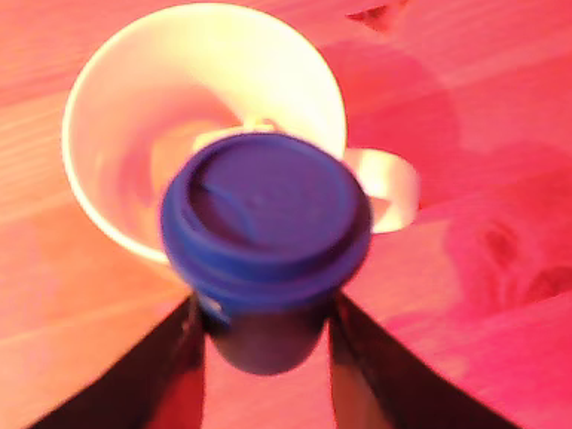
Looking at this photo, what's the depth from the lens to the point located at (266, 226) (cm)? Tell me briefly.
9.2 cm from the camera.
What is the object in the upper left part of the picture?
It is a pale, open cup with a handle on its right side.
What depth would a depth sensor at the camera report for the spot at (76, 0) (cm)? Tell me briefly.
Depth: 28.2 cm.
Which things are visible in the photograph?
A pale cup with a handle, a small blue-lidded cup, gripper jaws and a wooden surface.
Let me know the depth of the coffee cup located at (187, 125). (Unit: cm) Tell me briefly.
Approximately 25.3 cm.
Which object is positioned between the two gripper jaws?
A small cup with a blue lid is between the two gripper jaws.
